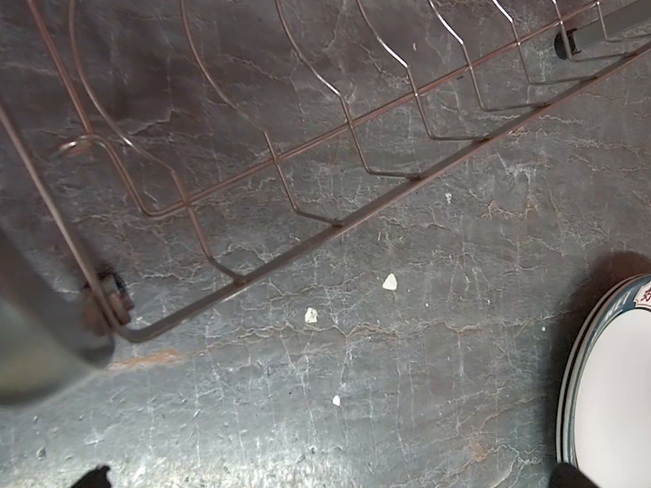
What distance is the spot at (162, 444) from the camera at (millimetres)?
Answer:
About 187 mm
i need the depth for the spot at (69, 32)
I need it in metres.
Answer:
About 0.169 m
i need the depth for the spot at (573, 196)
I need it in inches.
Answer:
About 11.8 in
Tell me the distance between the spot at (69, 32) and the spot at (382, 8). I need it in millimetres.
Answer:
About 148 mm
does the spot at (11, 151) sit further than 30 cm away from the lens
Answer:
No
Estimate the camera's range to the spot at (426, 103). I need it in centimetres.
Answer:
About 24.4 cm
